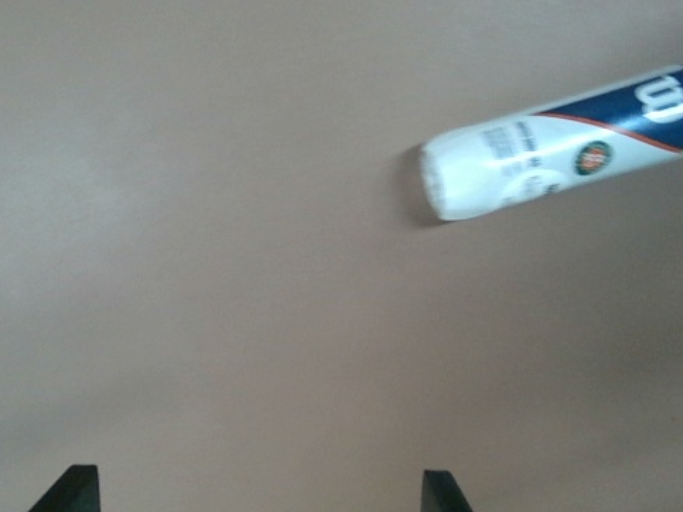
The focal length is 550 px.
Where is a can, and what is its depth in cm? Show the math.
Position in the image: (654, 118)
Endpoints: (558, 102), (582, 185)
Span in pixels = √((582 - 558)² + (185 - 102)²) = 86 px
Physical span ≈ 6.9 cm
Depth = focal length × physical span / span in pixels = 550 × 6.9 / 86 = 44.1 cm
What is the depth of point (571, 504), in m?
0.59
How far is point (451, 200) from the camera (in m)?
0.45
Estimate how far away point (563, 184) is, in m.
0.44
